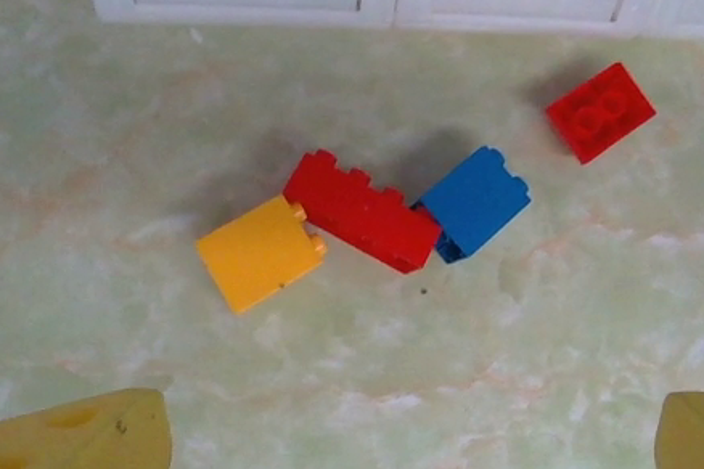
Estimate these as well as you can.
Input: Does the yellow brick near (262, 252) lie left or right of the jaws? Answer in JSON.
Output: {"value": "left"}
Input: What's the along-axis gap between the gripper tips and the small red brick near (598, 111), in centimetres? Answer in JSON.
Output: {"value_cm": 21.2}
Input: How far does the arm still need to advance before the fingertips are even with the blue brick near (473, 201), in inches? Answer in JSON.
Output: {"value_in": 6.3}
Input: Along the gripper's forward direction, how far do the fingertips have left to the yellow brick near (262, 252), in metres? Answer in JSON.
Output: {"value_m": 0.128}
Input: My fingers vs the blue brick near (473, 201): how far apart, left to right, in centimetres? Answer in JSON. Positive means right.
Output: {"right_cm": 2.4}
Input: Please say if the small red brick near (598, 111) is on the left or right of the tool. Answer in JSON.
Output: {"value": "right"}
